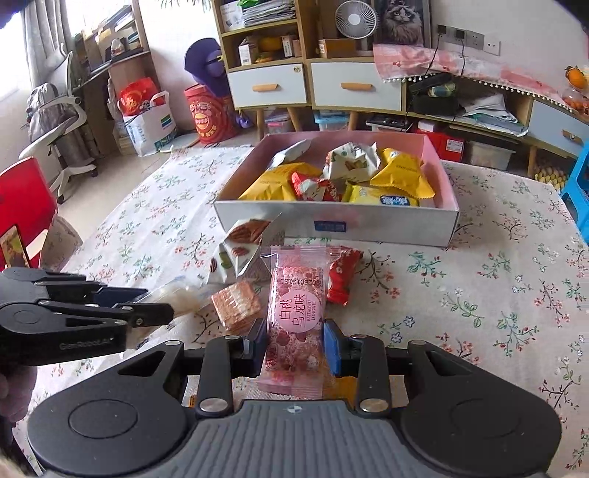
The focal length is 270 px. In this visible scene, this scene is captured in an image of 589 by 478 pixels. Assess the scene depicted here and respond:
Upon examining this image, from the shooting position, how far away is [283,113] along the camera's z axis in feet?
3.834

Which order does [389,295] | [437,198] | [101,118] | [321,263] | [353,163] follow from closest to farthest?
[321,263], [389,295], [437,198], [353,163], [101,118]

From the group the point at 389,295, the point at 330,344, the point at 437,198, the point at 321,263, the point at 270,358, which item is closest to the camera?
the point at 330,344

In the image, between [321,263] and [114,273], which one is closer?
[321,263]

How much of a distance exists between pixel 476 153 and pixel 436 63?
0.417m

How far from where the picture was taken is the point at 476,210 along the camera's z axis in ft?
0.950

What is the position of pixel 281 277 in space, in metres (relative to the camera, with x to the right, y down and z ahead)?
(-0.008, 0.010, 0.155)

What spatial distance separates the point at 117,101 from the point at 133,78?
20.7cm

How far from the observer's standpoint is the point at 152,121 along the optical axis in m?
1.353

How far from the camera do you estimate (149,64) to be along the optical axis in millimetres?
1313

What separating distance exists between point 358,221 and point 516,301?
7.04 inches

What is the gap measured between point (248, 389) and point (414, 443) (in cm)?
15.8

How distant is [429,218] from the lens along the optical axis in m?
0.232

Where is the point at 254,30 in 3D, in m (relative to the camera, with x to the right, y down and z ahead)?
(-0.194, -1.075, 0.933)

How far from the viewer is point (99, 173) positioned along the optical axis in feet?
5.069

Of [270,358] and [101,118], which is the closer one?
[270,358]

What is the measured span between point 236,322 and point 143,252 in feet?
0.645

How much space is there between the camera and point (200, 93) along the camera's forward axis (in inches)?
46.33

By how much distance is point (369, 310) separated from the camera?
0.218 meters

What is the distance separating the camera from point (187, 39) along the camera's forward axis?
1.124 meters

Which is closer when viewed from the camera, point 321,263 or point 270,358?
point 270,358

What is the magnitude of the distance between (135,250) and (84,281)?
0.488ft

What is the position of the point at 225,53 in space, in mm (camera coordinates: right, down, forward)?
(-320, -937, 950)
